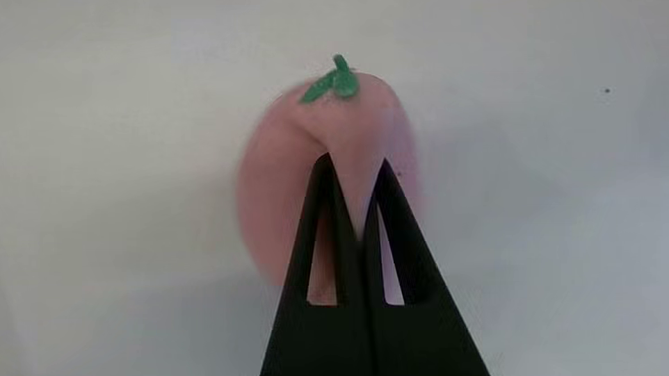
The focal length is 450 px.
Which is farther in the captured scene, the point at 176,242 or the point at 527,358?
the point at 527,358

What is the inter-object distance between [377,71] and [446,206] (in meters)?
0.056

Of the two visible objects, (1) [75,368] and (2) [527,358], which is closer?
(1) [75,368]

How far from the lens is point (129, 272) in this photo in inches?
5.96

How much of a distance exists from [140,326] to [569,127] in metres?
0.178

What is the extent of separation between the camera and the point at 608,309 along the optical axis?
190mm

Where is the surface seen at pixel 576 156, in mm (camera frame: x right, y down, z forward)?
(95, -12, 183)

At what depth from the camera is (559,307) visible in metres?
0.185

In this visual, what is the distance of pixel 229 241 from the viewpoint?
0.517 feet

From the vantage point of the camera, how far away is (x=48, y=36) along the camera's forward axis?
142 mm

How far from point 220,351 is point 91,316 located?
0.046 metres

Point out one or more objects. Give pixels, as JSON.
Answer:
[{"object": "peach", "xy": [300, 185]}]

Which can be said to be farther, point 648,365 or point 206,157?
point 648,365

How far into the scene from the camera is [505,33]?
17.4 centimetres

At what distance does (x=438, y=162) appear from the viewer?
17.2 centimetres

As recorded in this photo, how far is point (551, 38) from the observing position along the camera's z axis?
0.584ft

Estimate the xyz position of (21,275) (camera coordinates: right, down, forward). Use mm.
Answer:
(-106, 30, 144)

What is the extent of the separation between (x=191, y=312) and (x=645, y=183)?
186 millimetres
